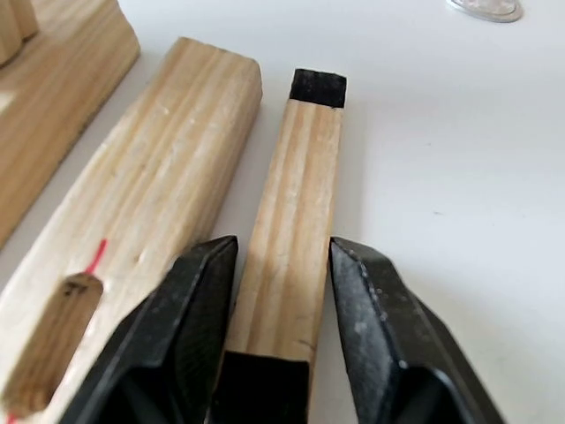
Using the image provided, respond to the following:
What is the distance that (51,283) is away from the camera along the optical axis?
65mm

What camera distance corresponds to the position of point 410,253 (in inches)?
3.89

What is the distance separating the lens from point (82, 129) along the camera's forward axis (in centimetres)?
10.6

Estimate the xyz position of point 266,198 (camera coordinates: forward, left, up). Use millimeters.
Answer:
(94, 6, 10)

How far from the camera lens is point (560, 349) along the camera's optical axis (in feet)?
0.284

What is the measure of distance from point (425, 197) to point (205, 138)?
3.49 inches

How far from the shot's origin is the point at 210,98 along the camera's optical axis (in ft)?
0.317

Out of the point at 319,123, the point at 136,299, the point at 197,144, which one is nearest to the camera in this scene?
the point at 136,299

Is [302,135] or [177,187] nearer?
[177,187]

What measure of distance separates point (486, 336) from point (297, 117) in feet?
0.338

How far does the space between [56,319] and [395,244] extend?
10.4cm

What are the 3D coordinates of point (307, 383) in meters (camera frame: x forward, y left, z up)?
(0.069, -0.007, -0.040)

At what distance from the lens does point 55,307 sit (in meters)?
0.065

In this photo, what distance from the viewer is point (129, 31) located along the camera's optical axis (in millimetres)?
119

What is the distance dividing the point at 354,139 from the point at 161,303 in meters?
0.103

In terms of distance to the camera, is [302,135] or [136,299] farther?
[302,135]

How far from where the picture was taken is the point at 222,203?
101 millimetres
